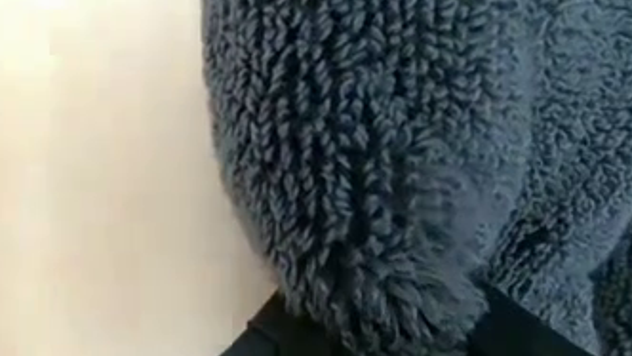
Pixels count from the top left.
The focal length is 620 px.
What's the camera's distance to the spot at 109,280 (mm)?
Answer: Depth: 147 mm.
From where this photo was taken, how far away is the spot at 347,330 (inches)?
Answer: Roughly 2.9 in.
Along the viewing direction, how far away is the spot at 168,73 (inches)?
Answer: Estimated at 5.7 in.
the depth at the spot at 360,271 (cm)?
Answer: That's 7.7 cm.
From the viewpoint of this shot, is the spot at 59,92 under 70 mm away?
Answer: no
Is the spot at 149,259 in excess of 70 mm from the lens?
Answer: yes
